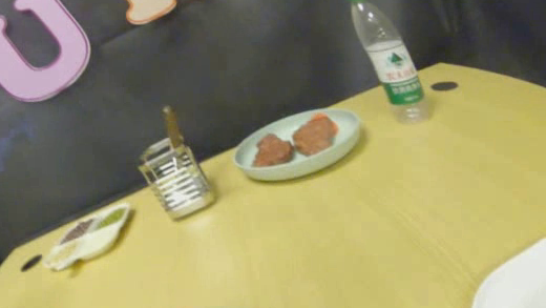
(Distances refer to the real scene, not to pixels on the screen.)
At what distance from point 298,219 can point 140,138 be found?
0.54m

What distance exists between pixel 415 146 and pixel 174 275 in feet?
1.20

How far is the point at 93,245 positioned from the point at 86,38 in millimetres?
558

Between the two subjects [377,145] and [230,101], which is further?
[230,101]

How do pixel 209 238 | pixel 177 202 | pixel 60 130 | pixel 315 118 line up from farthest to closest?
pixel 60 130
pixel 315 118
pixel 177 202
pixel 209 238

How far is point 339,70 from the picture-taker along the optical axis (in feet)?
2.70

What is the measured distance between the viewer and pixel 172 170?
1.615ft

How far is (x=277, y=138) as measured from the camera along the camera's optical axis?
0.60 meters

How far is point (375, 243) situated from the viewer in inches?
11.76

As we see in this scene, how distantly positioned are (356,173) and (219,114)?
1.475ft

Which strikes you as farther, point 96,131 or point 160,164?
point 96,131

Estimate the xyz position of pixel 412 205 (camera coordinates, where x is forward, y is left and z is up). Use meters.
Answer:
(0.334, -0.148, -0.049)

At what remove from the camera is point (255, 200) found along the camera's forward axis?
0.46 metres

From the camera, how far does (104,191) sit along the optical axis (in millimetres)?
782

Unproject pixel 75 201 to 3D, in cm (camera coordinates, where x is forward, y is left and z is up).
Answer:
(76.7, 50.2, -12.9)

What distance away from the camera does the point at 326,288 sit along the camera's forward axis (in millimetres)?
263

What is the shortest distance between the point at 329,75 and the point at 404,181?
50.5 centimetres

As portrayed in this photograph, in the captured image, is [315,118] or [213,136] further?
[213,136]

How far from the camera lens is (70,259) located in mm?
441

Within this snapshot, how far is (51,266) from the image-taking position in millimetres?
439

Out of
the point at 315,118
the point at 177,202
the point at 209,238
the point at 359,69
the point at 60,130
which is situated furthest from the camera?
the point at 359,69

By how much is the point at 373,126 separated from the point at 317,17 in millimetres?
388

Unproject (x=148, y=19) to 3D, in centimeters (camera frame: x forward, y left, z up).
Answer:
(70.9, 24.5, 36.7)
